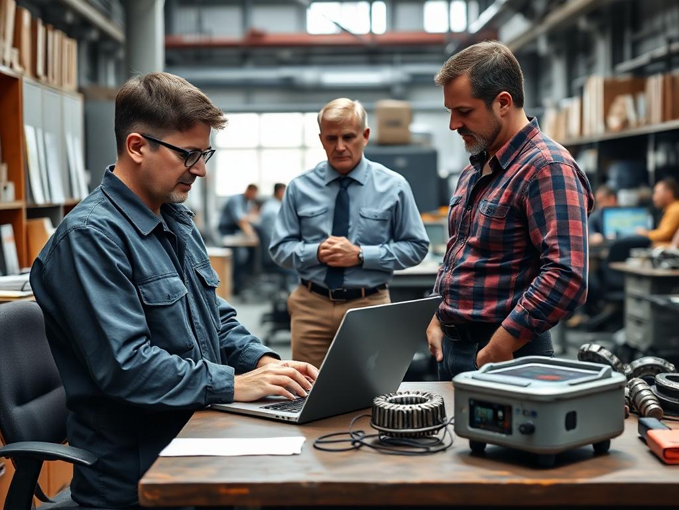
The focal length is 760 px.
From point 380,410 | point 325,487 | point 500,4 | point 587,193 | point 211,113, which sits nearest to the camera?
point 325,487

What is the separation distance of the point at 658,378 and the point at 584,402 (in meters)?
0.44

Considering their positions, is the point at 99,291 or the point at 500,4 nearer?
the point at 99,291

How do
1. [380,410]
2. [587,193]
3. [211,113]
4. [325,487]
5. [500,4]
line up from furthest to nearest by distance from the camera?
[500,4] → [587,193] → [211,113] → [380,410] → [325,487]

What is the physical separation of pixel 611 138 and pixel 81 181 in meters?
5.29

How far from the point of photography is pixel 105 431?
1456 mm

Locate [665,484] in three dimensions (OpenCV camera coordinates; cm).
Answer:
(46, 32, 106)

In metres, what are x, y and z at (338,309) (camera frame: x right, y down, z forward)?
(0.00, 0.20, 2.87)

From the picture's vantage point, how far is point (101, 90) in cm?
589

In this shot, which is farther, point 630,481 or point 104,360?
point 104,360

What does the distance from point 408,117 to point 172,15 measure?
6.77 meters

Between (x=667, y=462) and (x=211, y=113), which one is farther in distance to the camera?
(x=211, y=113)

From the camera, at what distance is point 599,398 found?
117cm

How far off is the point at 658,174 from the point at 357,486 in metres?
6.57

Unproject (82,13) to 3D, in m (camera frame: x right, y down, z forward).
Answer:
(-2.55, -2.40, 7.55)

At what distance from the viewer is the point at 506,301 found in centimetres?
183

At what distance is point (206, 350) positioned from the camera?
162 centimetres

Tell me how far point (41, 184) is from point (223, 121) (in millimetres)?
2723

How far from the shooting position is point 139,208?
5.02 ft

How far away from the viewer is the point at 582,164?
8844mm

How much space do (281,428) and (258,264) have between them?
815cm

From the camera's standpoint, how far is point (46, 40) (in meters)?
4.33

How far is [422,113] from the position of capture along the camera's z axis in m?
12.9
